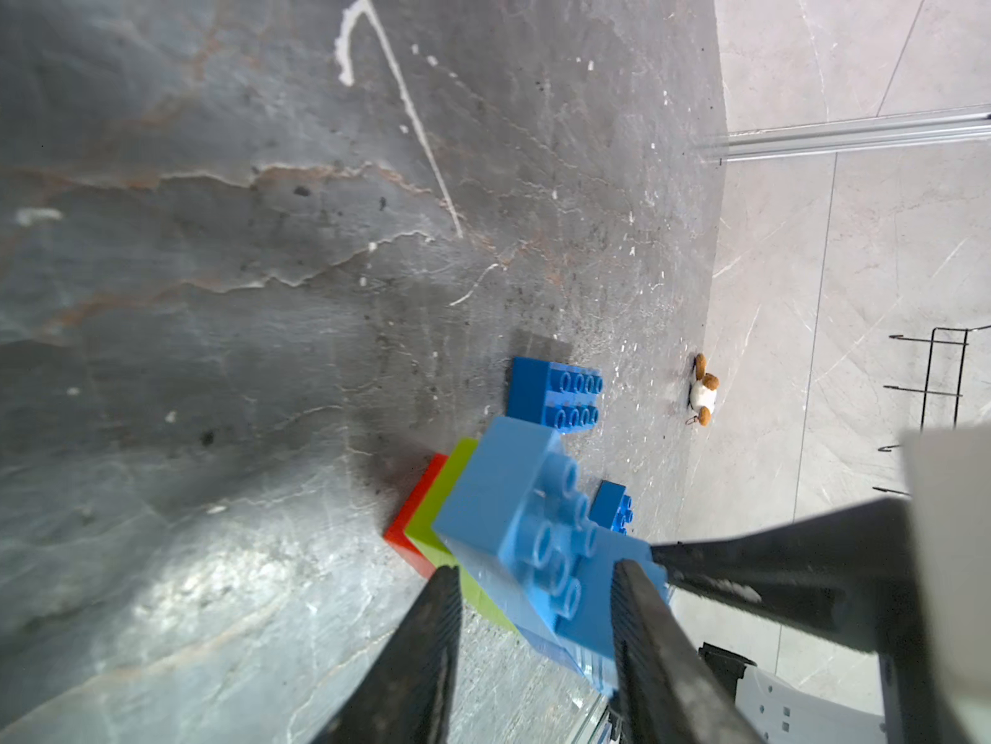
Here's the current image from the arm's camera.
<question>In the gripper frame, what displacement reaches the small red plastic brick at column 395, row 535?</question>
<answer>1.8 inches left, 0.8 inches down and 1.3 inches forward.</answer>
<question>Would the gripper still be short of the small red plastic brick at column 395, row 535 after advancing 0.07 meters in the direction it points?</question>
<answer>No.</answer>
